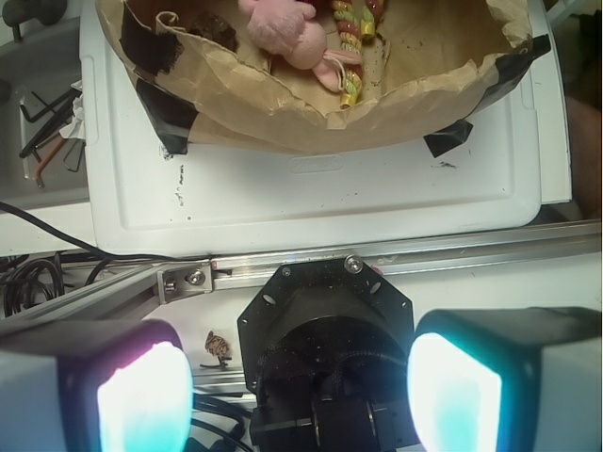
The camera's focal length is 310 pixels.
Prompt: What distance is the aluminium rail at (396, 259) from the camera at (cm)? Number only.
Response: 30.0

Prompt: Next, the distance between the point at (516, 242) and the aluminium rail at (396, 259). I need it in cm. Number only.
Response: 12.0

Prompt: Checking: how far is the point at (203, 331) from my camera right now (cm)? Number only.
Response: 35.0

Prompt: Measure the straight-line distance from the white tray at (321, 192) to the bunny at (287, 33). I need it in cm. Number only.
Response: 13.6

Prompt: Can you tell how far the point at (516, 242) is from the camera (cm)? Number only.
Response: 29.2

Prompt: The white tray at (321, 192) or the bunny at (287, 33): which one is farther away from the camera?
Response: white tray

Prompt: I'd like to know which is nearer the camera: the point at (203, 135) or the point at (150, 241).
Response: point at (203, 135)

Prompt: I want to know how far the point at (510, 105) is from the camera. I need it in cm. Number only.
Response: 28.3

